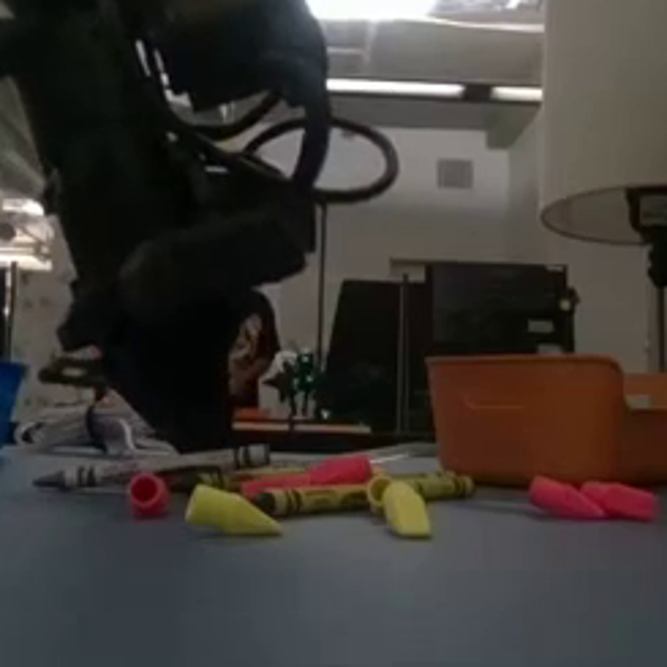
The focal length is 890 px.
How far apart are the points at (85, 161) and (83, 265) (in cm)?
4.3
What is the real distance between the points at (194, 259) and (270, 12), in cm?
12.6
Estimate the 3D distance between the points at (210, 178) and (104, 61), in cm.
6.5
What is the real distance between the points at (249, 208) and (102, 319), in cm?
8.3
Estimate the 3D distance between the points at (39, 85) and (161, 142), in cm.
5.4
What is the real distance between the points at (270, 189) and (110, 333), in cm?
9.6
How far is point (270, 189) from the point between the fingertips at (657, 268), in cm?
19.7
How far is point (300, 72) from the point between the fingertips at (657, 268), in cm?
20.2
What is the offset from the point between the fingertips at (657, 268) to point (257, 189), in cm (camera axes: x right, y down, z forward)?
-19.5, -3.2, -4.7
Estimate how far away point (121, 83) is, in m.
0.368
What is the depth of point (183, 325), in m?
0.358
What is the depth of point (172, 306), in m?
0.297
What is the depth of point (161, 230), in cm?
36.7
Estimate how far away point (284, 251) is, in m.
0.317
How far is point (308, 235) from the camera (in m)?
0.401
